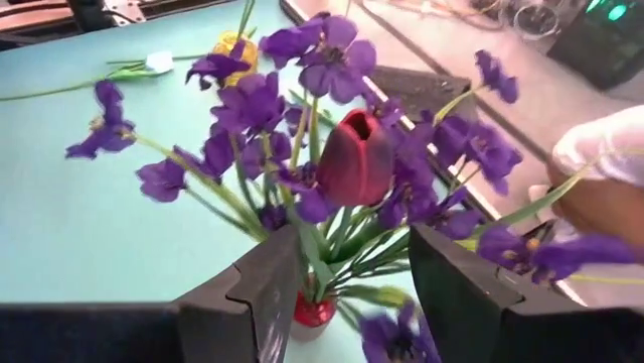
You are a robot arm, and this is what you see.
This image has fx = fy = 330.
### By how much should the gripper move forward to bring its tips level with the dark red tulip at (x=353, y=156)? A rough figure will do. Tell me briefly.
The axial distance from the jaws to the dark red tulip at (x=353, y=156) is 0.03 meters.

